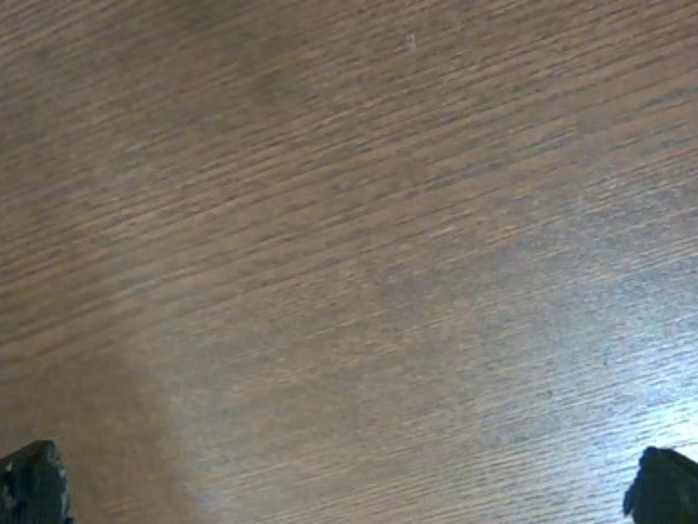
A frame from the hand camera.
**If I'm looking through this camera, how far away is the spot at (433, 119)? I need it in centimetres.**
19.6 centimetres

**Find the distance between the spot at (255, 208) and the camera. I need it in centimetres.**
20.7 centimetres

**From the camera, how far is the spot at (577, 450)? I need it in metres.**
0.216 metres

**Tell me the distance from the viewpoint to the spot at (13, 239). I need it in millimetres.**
218 millimetres

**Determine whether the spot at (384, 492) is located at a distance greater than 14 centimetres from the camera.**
yep

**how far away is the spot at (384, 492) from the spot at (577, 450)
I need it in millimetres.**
73 millimetres

